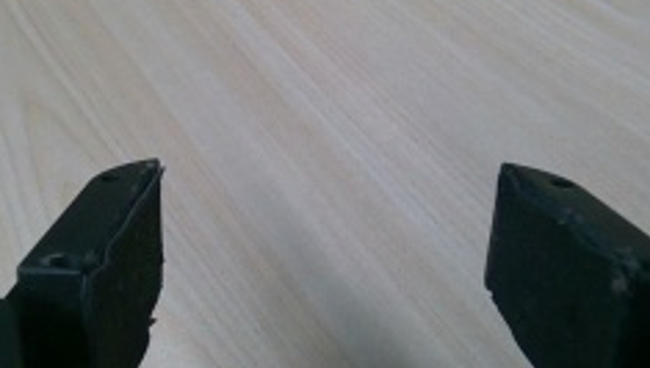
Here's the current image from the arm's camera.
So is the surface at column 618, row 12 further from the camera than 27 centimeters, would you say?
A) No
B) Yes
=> A
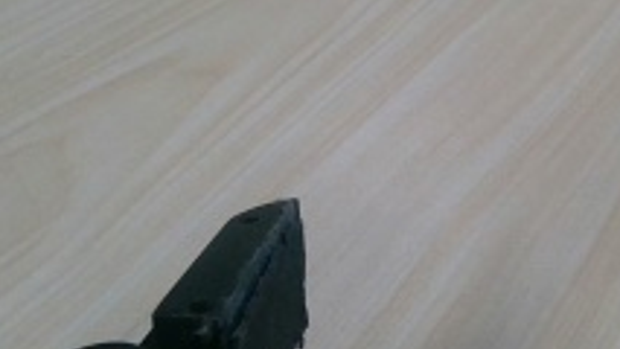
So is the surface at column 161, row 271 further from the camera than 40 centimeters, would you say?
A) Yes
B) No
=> B
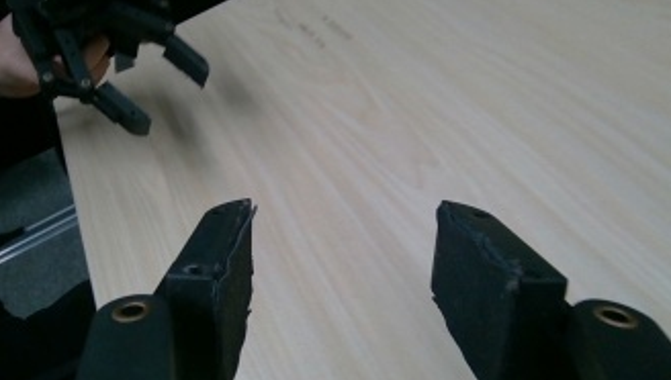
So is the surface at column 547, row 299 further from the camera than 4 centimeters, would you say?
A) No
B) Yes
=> B
